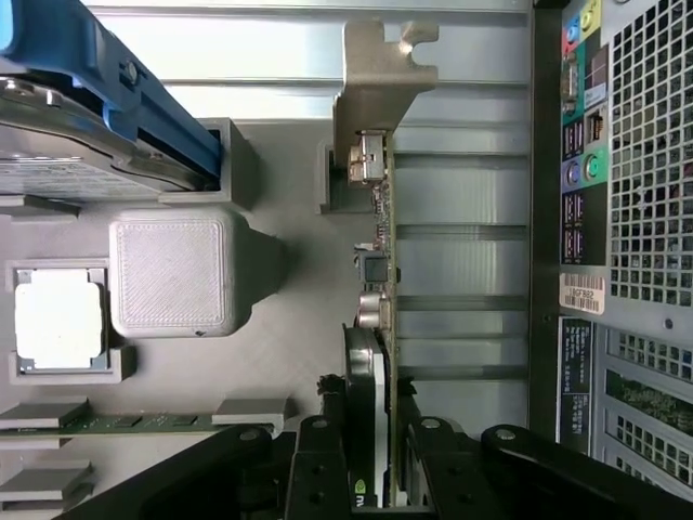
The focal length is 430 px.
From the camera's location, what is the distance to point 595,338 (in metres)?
0.226

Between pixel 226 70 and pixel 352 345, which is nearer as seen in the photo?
pixel 352 345

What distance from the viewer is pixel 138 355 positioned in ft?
0.760

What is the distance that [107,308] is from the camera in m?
0.224

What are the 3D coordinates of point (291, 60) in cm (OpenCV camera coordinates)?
(-3.0, -11.3, 23.4)

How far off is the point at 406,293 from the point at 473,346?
49mm

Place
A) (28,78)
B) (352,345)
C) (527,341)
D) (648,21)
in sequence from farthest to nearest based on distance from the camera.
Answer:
(527,341)
(648,21)
(352,345)
(28,78)

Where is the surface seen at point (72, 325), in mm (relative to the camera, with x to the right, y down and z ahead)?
(-139, 31, 214)

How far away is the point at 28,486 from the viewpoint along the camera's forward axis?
0.212 meters

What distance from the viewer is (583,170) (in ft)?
0.662

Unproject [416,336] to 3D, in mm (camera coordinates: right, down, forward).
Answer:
(40, 40, 241)

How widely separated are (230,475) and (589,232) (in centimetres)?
18.5

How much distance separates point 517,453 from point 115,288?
9.5cm

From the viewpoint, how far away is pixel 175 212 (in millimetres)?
93

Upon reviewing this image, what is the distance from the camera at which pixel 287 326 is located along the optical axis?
0.234 m

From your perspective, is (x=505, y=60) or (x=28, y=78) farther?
(x=505, y=60)

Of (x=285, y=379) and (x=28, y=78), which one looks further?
(x=285, y=379)

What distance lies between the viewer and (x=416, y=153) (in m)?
0.237

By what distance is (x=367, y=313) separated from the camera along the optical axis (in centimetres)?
15.0

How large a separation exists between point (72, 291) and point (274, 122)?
0.449ft

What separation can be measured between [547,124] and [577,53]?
3.4cm

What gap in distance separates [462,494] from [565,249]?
0.576ft

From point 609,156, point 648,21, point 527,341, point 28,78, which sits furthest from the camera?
point 527,341
